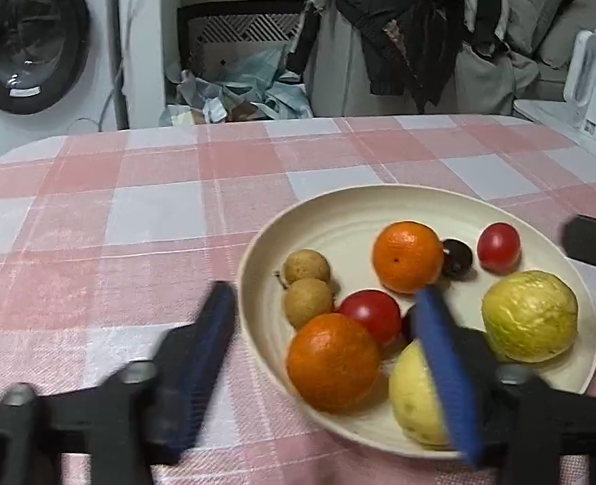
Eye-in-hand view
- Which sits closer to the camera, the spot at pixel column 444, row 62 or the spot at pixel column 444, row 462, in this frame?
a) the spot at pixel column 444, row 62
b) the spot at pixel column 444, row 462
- b
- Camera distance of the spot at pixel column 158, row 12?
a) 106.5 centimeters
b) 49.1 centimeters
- a
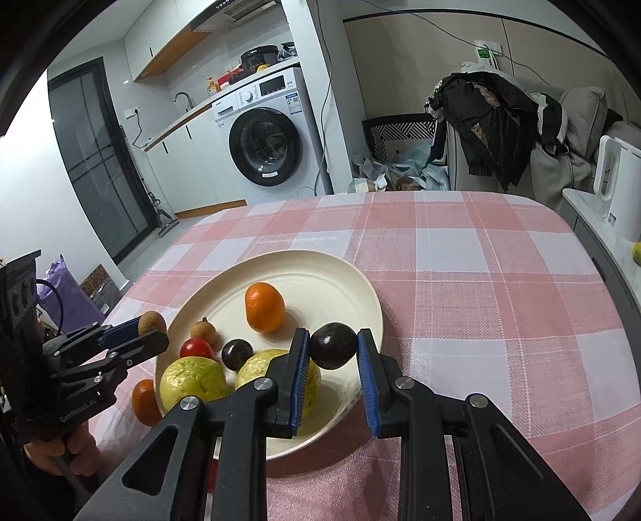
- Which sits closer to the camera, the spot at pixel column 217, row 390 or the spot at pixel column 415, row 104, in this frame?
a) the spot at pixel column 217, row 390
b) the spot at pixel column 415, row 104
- a
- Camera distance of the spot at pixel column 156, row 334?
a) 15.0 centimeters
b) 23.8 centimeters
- a
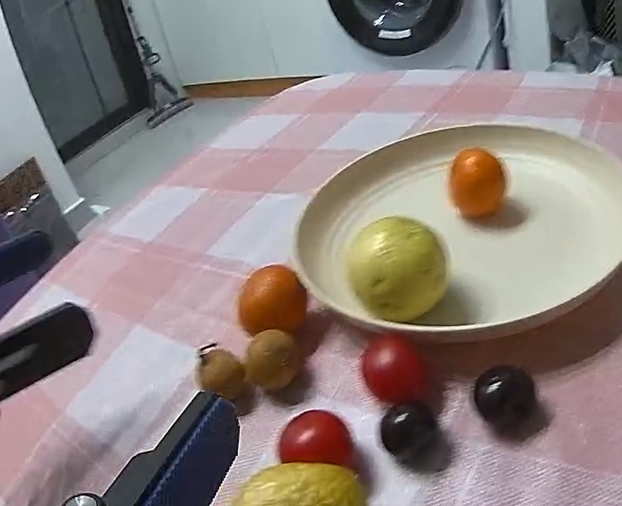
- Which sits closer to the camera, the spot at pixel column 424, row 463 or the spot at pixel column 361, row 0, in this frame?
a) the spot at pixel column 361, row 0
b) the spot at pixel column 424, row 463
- b
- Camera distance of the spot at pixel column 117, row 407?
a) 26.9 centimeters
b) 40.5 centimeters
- a
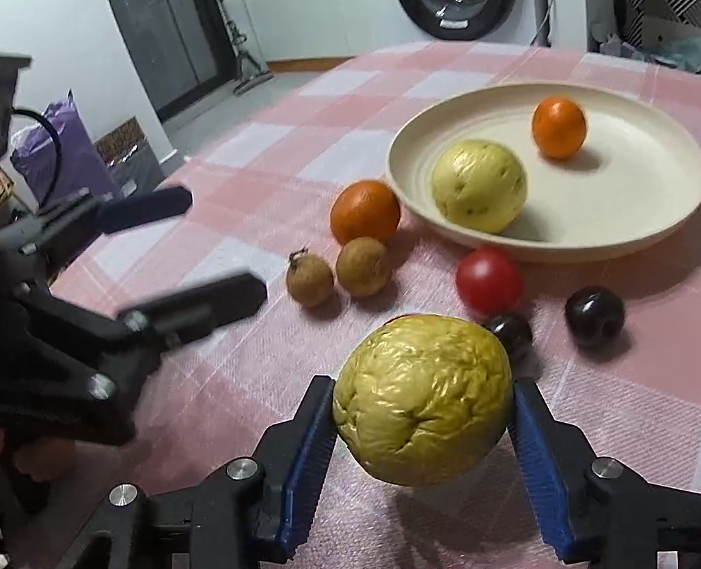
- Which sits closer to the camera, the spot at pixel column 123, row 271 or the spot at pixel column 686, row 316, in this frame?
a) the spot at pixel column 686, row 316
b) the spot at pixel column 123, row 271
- a
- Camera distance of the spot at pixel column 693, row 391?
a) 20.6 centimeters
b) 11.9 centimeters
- b
